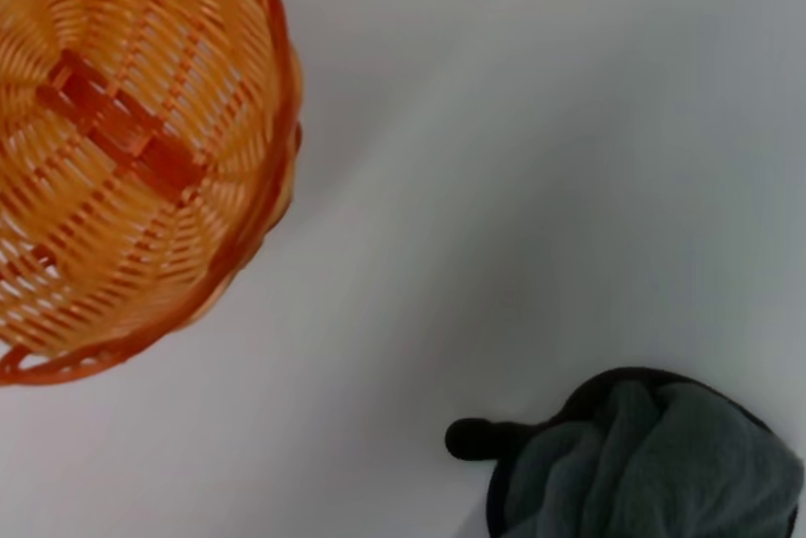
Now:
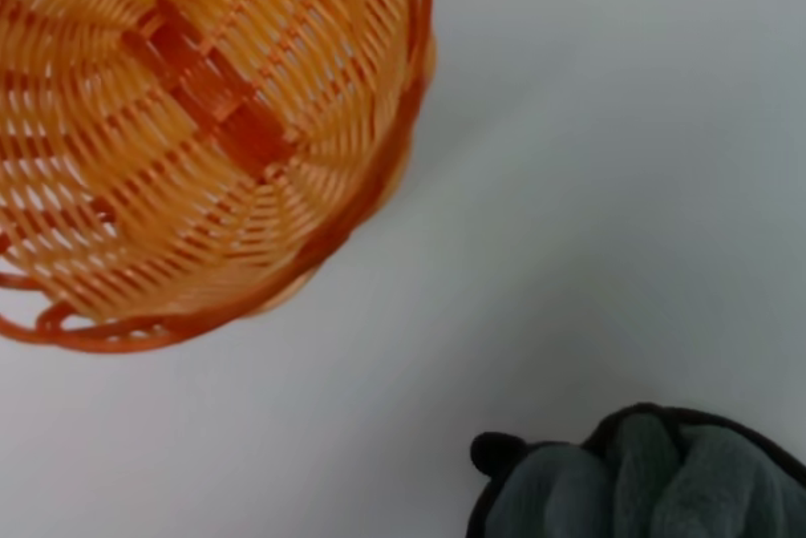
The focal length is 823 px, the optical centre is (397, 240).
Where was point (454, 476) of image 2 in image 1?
[408, 430]
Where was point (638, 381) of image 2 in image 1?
[557, 320]
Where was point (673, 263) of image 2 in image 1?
[573, 210]
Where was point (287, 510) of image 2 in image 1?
[266, 486]
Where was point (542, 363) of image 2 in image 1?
[471, 317]
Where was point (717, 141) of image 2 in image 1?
[595, 93]
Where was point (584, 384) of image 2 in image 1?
[511, 330]
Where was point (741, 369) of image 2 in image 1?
[645, 294]
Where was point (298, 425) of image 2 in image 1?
[263, 409]
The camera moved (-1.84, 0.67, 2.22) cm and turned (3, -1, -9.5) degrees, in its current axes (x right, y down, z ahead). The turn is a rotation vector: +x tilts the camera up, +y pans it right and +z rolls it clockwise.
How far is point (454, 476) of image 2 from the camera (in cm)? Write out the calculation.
Same point in image 1: (408, 430)
Lens distortion: small
With the camera's turn undone = (408, 430) rotated by (-3, 1, 9.5) degrees = (387, 476)
Shift in x = 387 - 454 = -67 px
Pixels from centre = 387 - 397 = -10 px
Depth = (focal length · move right - pixels from centre · move ahead) / shift = (823 · (-1.84) - (-10) · 2.22) / (-67) = (-1514.32 - (-22.2)) / (-67) = -1492.12 / (-67) = 22.3 cm
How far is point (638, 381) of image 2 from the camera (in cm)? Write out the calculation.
Same point in image 1: (557, 320)
Lens distortion: small
With the camera's turn undone = (557, 320) rotated by (-3, 1, 9.5) degrees = (554, 391)
Shift in x = 554 - 638 = -84 px
Pixels from centre = 554 - 397 = 157 px
Depth = (focal length · move right - pixels from centre · move ahead) / shift = (823 · (-1.84) - 157 · 2.22) / (-84) = (-1514.32 - 348.54) / (-84) = -1862.86 / (-84) = 22.2 cm
